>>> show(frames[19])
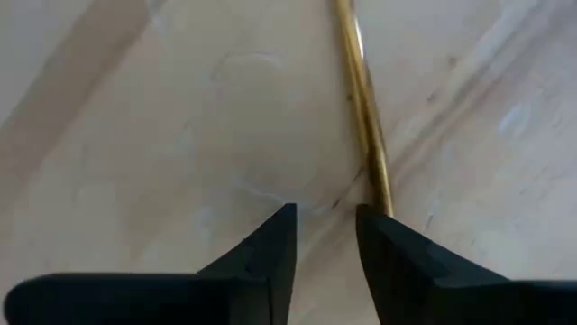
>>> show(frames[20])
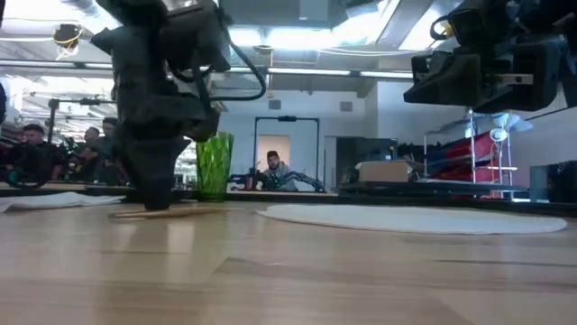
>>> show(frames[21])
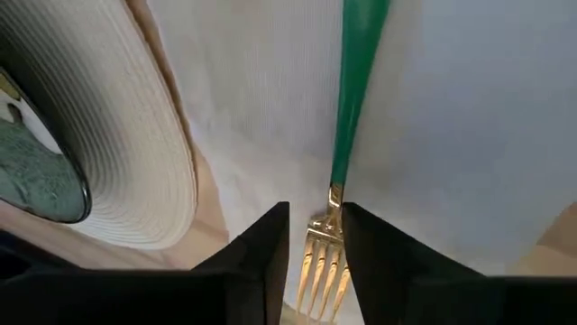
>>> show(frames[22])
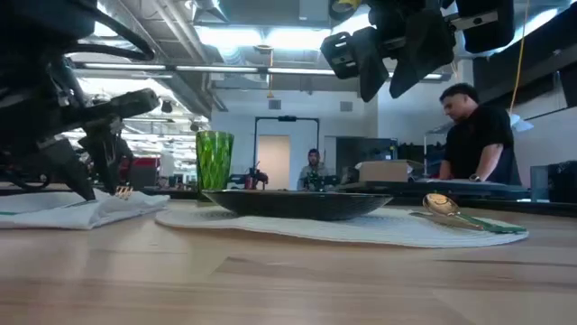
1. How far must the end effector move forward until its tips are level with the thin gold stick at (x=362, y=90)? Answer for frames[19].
0.009 m
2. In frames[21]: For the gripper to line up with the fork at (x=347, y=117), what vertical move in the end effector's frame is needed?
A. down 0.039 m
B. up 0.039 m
B
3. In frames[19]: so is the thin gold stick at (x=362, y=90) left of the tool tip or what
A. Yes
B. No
B
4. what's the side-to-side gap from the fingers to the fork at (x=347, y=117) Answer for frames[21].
right 0.007 m
